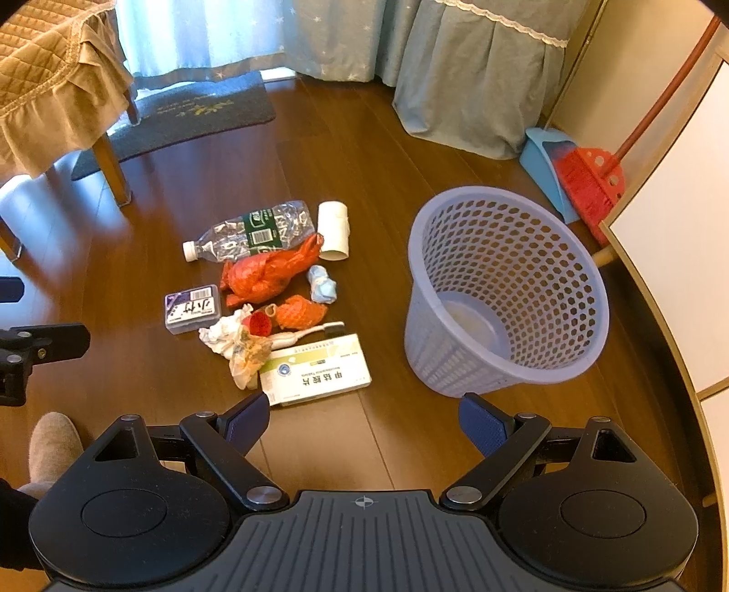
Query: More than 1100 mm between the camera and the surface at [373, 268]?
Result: Nope.
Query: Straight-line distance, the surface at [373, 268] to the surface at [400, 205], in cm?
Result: 17.0 cm.
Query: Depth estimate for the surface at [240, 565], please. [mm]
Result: 39 mm.
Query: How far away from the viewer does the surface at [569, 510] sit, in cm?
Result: 4.5 cm.
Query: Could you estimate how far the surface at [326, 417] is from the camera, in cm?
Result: 41.1 cm.
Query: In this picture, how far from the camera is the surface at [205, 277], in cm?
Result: 48.1 cm.
